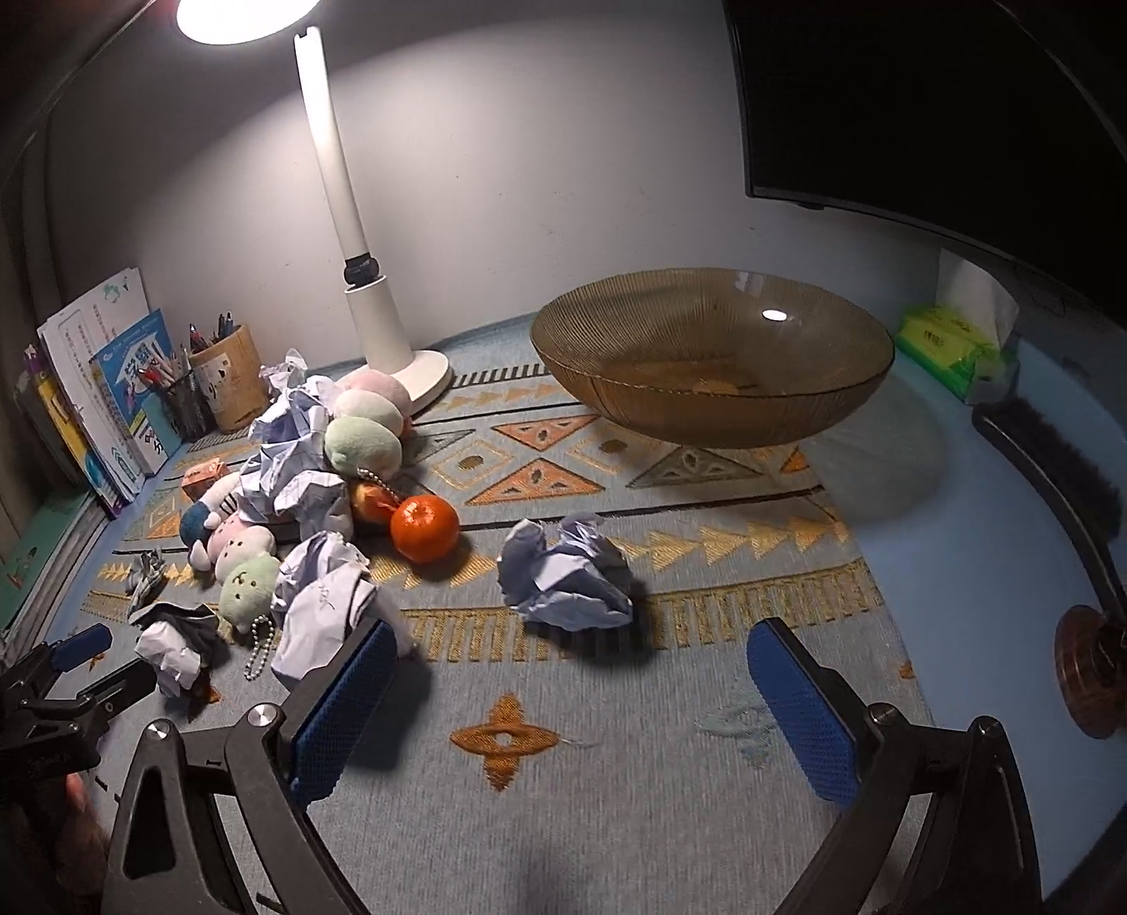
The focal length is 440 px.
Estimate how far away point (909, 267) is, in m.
0.368
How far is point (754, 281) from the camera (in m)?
0.357
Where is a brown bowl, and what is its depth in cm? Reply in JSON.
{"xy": [710, 357], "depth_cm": 37.6}
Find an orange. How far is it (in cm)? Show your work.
Pixel: (424, 526)
Endpoints: (425, 495), (425, 563)
Size in the image = 563 - 495 = 68 px
Physical size ≈ 3.7 cm
Depth = focal length * physical size / size in the image = 440 * 3.7 / 68 = 23.9 cm
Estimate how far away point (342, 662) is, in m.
0.083
